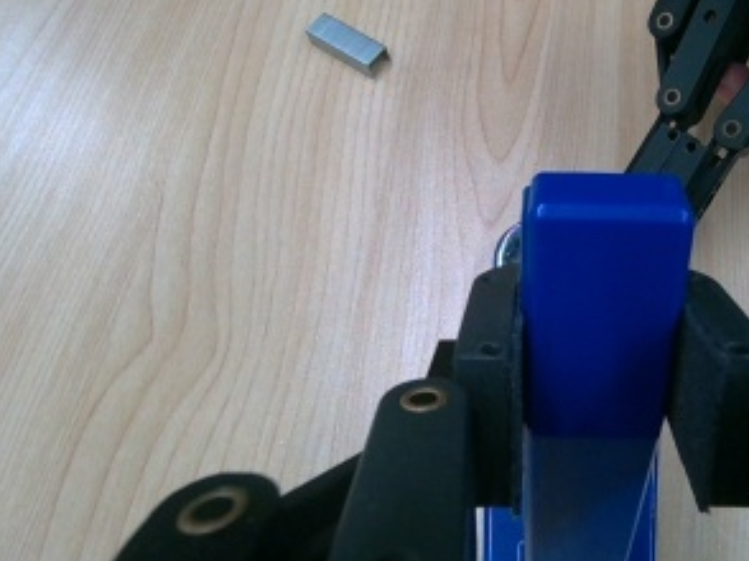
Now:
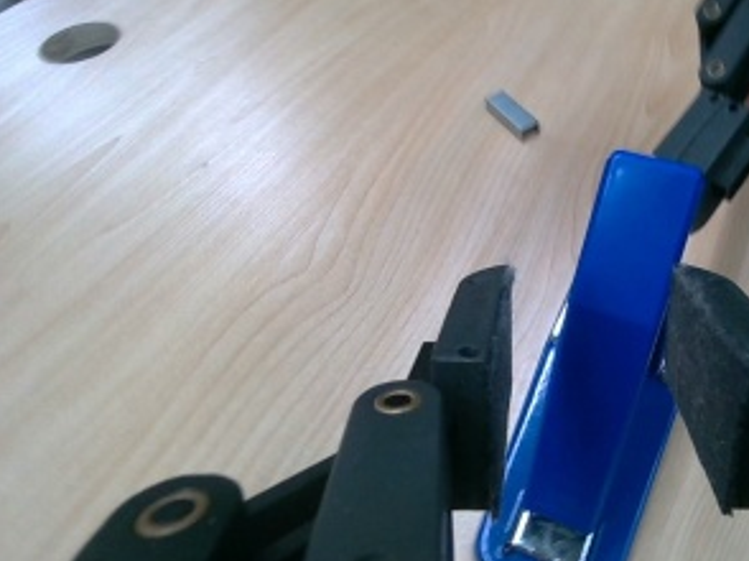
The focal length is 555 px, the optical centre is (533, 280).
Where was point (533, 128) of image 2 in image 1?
[381, 57]
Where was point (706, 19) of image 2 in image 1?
moved
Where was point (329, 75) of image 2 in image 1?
[75, 42]
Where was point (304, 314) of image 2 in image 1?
[171, 399]
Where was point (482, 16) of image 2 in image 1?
out of view
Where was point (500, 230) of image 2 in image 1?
[384, 210]
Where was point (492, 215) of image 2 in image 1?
[368, 191]
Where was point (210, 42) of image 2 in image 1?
out of view
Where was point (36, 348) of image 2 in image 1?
out of view
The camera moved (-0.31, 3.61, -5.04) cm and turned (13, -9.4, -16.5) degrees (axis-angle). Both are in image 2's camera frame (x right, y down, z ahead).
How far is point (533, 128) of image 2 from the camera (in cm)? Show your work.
Same point in image 1: (381, 57)
Lens distortion: small
Corrected for the turn = (381, 57) rotated by (-13, 9.4, 16.5) degrees = (527, 177)
Parallax in y = 177 - 128 = 49 px
Pixels from centre = 177 - 280 = -103 px
Depth = (focal length * move down - pixels from centre * move ahead) / parallax = (555 * 3.61 - (-103) * (-5.04)) / 49 = (2003.55 - 519.12) / 49 = 1484.43 / 49 = 30.3 cm
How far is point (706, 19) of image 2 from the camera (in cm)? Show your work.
Same point in image 1: it moved, so can't triangulate
Depth by eye ~ 16.9 cm
